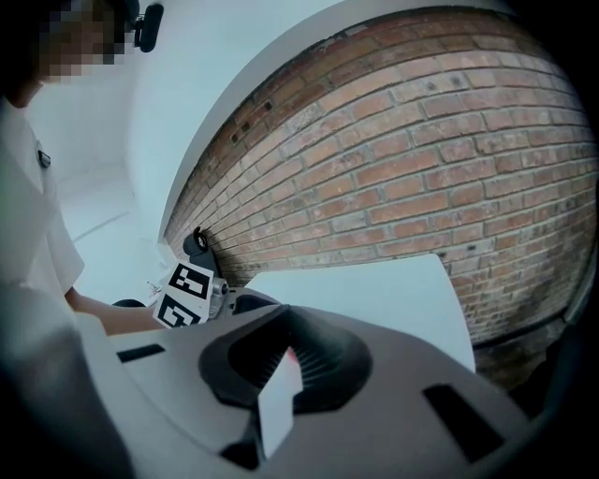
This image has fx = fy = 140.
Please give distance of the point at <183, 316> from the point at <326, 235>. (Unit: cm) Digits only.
43.8
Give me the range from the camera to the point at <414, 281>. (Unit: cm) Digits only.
29.5
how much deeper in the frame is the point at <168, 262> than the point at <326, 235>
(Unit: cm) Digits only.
124.0
